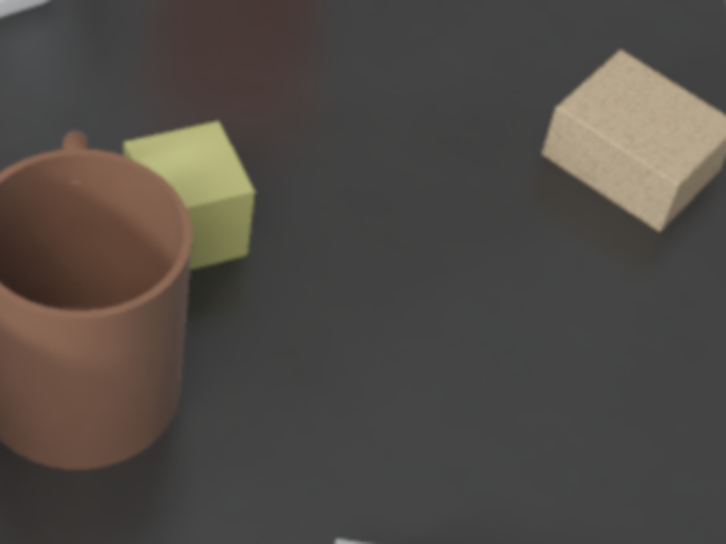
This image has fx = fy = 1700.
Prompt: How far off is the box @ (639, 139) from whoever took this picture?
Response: approx. 78.7 cm

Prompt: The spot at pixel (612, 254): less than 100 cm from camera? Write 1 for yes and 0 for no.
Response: 1

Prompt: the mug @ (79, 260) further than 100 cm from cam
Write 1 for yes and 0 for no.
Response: 0

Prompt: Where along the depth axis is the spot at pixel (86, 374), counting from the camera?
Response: approx. 63.0 cm

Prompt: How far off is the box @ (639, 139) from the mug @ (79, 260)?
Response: approx. 26.6 cm

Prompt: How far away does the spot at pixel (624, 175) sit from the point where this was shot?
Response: approx. 79.1 cm

